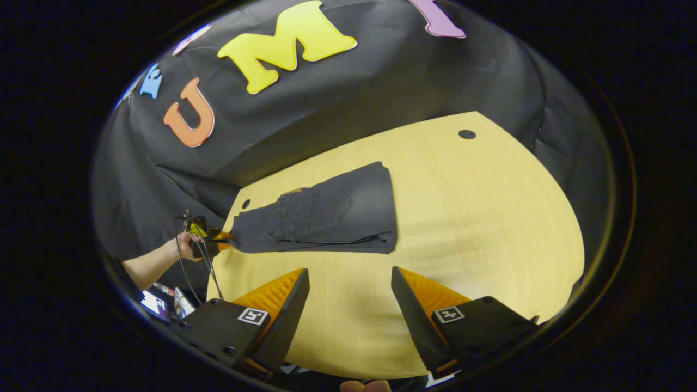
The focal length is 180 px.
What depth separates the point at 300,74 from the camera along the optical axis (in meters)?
0.37

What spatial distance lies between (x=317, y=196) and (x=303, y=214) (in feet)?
0.20

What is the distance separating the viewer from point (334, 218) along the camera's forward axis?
0.37 m

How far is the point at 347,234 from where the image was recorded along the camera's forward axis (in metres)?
0.34

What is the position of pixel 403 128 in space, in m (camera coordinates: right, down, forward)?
(0.185, -0.281, 0.540)

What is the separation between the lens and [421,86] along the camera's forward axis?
1.290 feet

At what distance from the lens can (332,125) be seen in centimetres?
53.4

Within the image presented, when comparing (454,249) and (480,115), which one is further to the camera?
(480,115)

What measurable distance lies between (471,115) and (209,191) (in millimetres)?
1236

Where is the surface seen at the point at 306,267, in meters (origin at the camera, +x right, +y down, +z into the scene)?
(-0.097, 0.171, 0.358)

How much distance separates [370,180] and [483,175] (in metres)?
0.27

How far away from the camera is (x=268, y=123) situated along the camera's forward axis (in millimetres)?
506

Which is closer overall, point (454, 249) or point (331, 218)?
point (454, 249)

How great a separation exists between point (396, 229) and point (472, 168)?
0.819 feet

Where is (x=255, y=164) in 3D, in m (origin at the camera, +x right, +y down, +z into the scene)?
(-0.414, -0.177, 0.674)

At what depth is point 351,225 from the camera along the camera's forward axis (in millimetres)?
343

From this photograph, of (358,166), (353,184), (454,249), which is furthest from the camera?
(358,166)

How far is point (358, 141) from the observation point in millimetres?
598

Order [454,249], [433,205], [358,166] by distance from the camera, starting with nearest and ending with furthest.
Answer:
[454,249], [433,205], [358,166]

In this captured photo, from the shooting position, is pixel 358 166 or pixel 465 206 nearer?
pixel 465 206

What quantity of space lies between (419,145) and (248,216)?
0.67 meters

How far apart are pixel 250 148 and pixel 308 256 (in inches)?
20.87

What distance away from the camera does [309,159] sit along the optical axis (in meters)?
0.67
